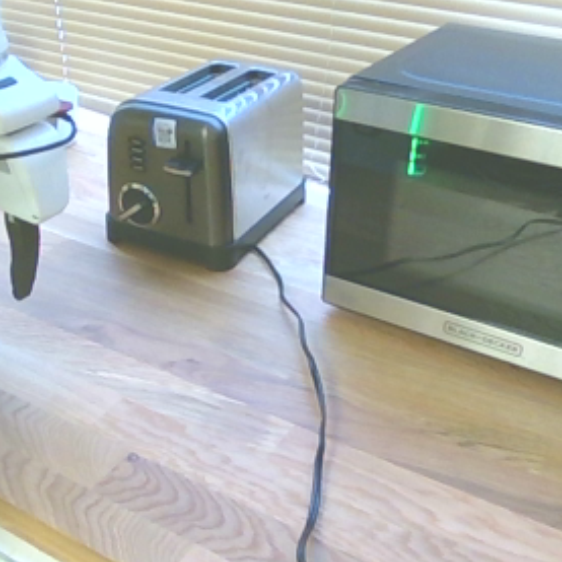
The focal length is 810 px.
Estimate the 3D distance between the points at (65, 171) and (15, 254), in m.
0.099
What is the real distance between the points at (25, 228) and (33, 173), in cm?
7.7
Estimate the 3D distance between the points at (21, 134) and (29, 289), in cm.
16.6
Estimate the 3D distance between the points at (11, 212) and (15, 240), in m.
0.027
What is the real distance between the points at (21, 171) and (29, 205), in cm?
3.3
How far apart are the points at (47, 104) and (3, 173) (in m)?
0.068
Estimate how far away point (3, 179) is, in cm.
65.0
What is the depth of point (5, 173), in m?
0.645
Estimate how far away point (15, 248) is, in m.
0.695
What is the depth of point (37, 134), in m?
0.628
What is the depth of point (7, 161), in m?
0.641
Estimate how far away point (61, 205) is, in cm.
65.6
